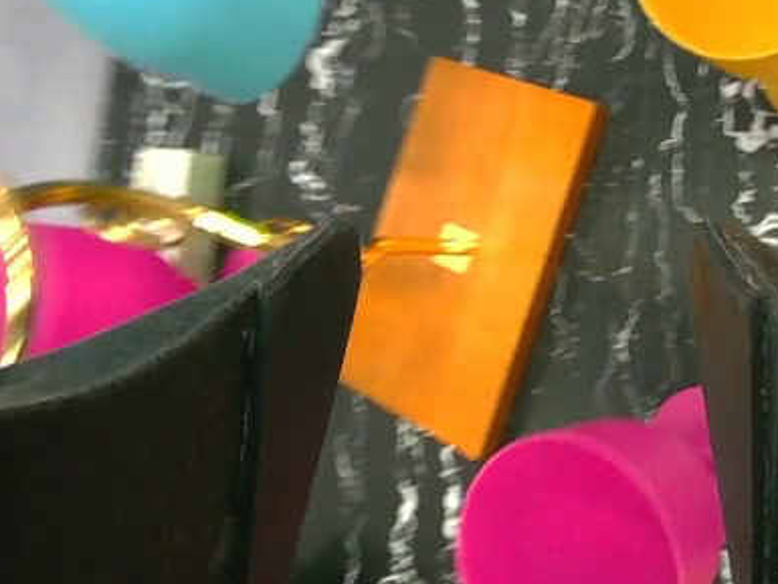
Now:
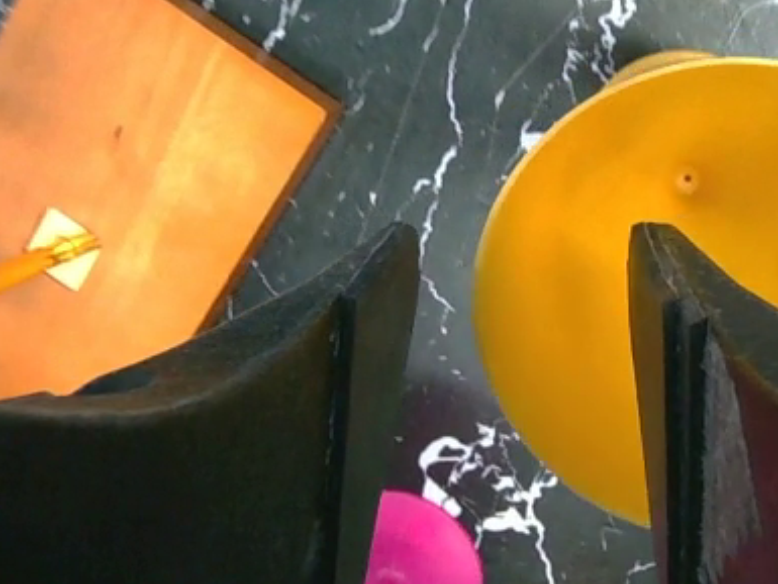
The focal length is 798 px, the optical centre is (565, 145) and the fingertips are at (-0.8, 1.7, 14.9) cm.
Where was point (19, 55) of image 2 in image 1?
[421, 136]
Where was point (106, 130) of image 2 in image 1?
[470, 161]
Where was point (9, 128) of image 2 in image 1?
[418, 178]
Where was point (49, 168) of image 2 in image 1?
[441, 195]
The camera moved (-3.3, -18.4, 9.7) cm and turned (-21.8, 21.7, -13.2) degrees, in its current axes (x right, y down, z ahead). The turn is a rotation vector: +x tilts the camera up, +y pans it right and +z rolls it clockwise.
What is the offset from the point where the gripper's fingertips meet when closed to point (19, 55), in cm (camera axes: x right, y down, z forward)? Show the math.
Match in image 1: (421, 136)
Lens distortion: small
Corrected for the turn = (421, 136) rotated by (21.8, -21.7, 13.2) degrees = (82, -301)
Shift in y = -301 - 55 = -356 px
Pixels from centre = -301 - 145 = -446 px
Depth = (focal length * move down - pixels from centre * move ahead) / shift = (798 * (-18.4) - (-446) * 9.7) / (-356) = (-14683.2 - (-4326.2)) / (-356) = -10357 / (-356) = 29.1 cm
Right of the camera ~ -20.2 cm
Down from the camera ~ -3.3 cm
From the fingertips = (right, down, depth) - fingertips = (-20.2, -3.3, 29.1) - (-0.8, 1.7, 14.9) = (-19.4, -5.0, 14.2) cm
If I closed now, would that point be between the fingertips? no
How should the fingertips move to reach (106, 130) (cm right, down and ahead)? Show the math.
Match in image 1: (470, 161)
Lens distortion: small
Corrected for the turn = (470, 161) rotated by (21.8, -21.7, 13.2) degrees = (147, -246)
Shift in y = -246 - 130 = -376 px
Pixels from centre = -246 - 145 = -391 px
Depth = (focal length * move down - pixels from centre * move ahead) / shift = (798 * (-18.4) - (-391) * 9.7) / (-376) = (-14683.2 - (-3792.7)) / (-376) = -10890.5 / (-376) = 29.0 cm
Right of the camera ~ -16.9 cm
Down from the camera ~ -0.5 cm
From the fingertips = (right, down, depth) - fingertips = (-16.9, -0.5, 29.0) - (-0.8, 1.7, 14.9) = (-16.1, -2.2, 14.1) cm
If I closed now, would that point be between the fingertips? no
